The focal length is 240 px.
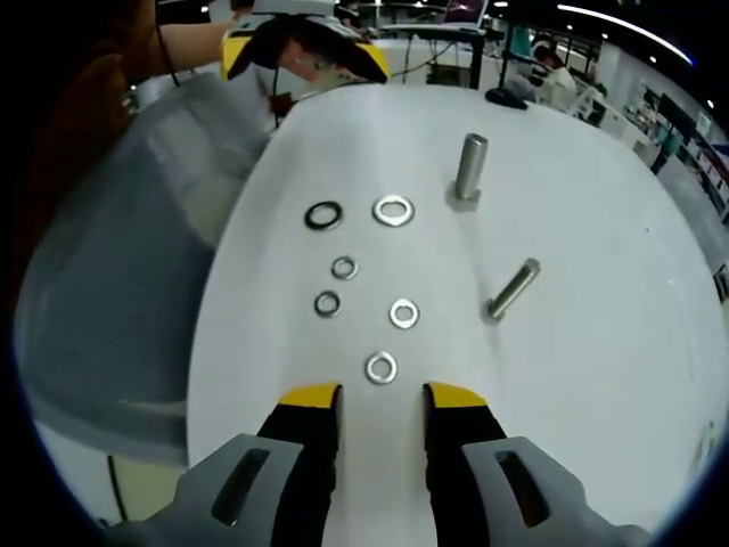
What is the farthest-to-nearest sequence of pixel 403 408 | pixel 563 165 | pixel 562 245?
pixel 563 165 → pixel 562 245 → pixel 403 408

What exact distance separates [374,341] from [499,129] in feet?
1.213

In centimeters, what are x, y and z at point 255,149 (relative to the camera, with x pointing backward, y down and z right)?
(-29.3, -19.1, -17.4)

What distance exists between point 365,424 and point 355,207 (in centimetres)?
16.6

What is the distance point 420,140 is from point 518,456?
0.311 meters

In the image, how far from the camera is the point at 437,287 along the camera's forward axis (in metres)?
0.159

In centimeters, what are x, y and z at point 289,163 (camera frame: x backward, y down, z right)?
(-25.2, -13.6, -9.8)

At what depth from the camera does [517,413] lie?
0.112 metres

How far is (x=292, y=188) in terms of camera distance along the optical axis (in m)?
0.224

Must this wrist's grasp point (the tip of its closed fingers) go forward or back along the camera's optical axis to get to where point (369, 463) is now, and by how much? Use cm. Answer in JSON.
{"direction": "back", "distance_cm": 1.9}

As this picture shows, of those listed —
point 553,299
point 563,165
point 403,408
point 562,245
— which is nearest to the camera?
point 403,408

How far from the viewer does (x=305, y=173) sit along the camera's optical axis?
0.236 meters

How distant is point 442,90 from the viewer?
1.316 feet

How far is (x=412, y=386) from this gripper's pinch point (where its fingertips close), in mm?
19

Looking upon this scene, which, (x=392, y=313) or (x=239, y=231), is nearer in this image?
(x=392, y=313)

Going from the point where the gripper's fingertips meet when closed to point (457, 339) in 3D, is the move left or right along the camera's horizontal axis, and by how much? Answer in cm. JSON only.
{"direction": "right", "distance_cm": 4.8}

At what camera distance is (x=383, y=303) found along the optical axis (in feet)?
0.512

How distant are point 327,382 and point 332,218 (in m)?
0.130

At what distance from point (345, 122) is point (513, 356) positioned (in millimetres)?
356

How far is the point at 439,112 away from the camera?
0.319m

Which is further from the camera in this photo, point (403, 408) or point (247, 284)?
point (247, 284)

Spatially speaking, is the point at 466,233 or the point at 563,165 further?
the point at 563,165

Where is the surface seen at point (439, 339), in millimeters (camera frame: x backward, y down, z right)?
(-141, 37, 41)

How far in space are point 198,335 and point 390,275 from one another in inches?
6.13

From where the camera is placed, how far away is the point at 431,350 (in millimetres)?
139

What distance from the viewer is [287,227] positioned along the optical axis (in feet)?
0.643

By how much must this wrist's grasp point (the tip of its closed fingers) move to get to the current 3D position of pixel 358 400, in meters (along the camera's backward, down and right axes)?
(0.000, 0.008, -0.012)
